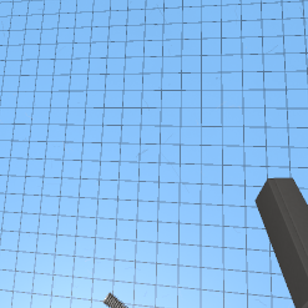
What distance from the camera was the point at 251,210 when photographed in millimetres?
234

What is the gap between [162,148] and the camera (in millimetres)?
242

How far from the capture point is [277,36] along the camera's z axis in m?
0.26

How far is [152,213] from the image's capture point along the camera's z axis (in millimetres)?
234

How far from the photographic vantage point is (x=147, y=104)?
249mm
